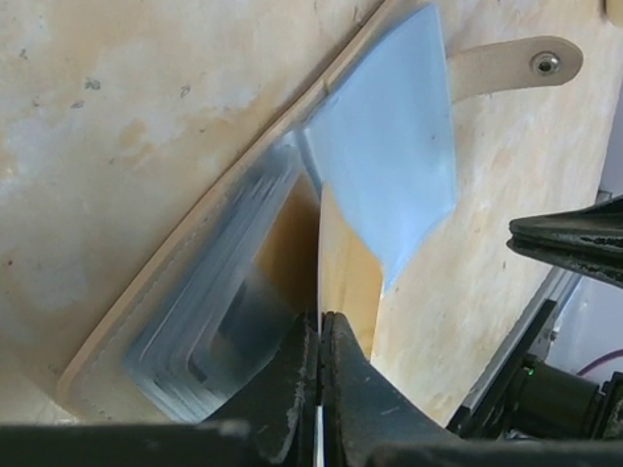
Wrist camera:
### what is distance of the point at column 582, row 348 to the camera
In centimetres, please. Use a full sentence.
Seen from the camera, the point at column 582, row 348 lies at a depth of 76.5 centimetres.

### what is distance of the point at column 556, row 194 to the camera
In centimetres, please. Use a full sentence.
Seen from the camera, the point at column 556, row 194 lies at a depth of 44.4 centimetres.

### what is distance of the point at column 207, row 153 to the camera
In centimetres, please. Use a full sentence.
Seen from the camera, the point at column 207, row 153 lies at a depth of 13.4 centimetres.

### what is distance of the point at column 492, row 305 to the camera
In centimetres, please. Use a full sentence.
Seen from the camera, the point at column 492, row 305 lies at a depth of 37.7 centimetres.

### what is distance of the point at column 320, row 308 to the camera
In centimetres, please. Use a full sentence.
Seen from the camera, the point at column 320, row 308 lies at a depth of 14.1 centimetres.

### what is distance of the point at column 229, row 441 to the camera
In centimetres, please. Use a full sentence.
Seen from the camera, the point at column 229, row 441 lies at a depth of 3.4 centimetres.

